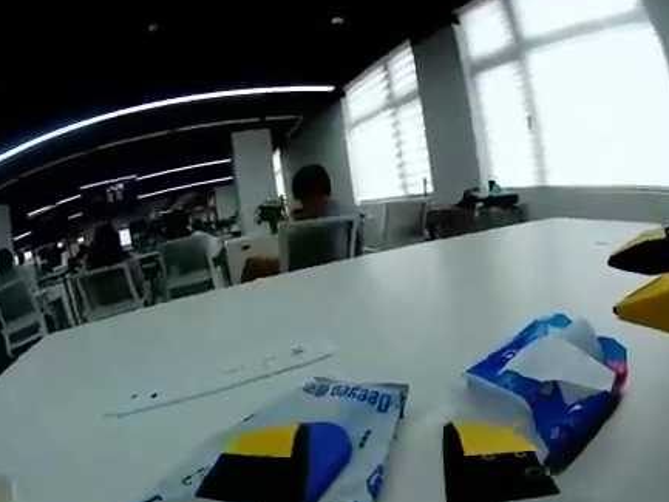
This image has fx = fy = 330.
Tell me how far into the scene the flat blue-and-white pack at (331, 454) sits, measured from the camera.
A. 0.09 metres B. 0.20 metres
B.
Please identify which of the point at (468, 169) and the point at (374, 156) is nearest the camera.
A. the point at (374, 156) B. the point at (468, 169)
B.
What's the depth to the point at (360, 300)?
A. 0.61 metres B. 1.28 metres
A.
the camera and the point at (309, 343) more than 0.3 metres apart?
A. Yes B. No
A.
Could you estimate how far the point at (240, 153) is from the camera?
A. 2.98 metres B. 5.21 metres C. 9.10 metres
B.
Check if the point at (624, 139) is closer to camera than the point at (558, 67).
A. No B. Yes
B.
